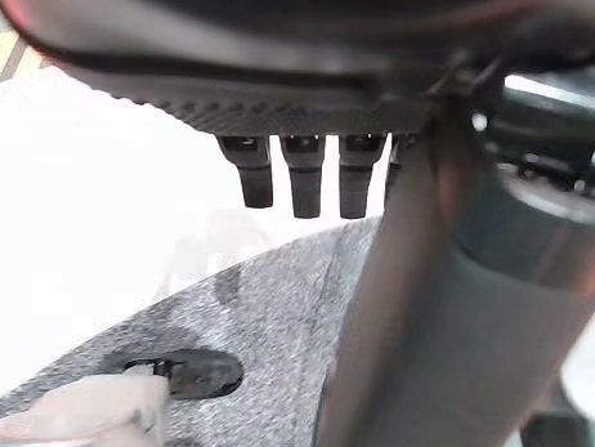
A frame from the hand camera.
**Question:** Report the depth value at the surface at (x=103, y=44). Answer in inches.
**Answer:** Around 2.1 in

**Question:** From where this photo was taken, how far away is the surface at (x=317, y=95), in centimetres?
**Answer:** Around 5.7 cm

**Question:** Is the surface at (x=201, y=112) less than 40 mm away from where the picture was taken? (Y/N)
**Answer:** N

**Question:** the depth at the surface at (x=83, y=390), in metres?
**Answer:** Around 0.348 m

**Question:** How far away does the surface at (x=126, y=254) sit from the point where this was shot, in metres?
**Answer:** Around 0.616 m

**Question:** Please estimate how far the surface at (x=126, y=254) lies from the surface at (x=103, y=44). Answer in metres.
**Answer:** Around 0.610 m

